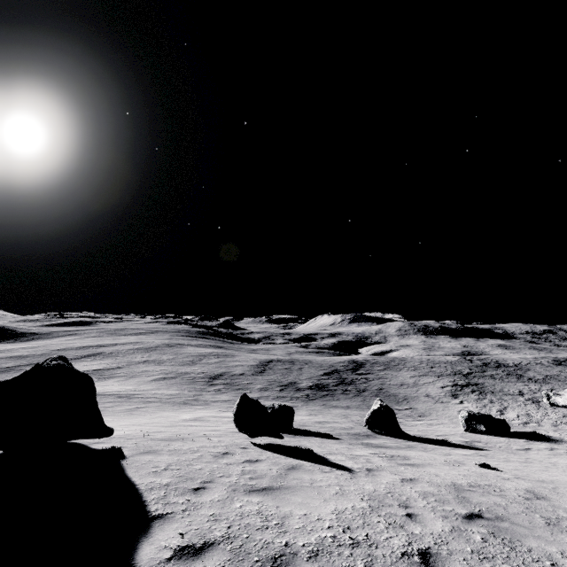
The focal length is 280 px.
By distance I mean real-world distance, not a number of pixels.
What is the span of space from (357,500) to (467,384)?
49.7 metres

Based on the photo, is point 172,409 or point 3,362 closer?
point 172,409

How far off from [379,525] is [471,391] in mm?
46704

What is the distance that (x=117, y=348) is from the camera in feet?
253

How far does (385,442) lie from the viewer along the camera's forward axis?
15.1m

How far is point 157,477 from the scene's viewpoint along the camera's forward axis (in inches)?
243

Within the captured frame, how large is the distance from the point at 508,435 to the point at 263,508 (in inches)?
909

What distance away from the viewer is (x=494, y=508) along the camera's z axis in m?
6.10

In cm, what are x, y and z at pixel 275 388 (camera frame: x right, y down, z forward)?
(-117, 1455, 3928)

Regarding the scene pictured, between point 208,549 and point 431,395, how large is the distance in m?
43.3

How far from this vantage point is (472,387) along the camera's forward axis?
43688mm

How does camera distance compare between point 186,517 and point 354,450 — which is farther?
point 354,450

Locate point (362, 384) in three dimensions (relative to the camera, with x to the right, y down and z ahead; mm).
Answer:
(12411, 15739, 44375)

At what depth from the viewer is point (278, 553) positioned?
3.91 m

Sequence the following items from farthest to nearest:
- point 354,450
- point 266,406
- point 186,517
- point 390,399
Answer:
1. point 390,399
2. point 266,406
3. point 354,450
4. point 186,517

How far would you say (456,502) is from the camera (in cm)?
618

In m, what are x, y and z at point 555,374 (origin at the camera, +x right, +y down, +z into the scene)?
(51.65, 17.22, 53.75)

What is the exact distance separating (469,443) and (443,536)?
16.2 meters

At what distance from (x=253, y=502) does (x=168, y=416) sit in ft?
54.4

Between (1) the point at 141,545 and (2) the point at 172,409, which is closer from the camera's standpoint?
(1) the point at 141,545

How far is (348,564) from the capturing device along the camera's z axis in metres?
3.77

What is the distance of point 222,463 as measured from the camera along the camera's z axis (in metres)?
7.39

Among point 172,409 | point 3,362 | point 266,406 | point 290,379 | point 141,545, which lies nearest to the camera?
point 141,545
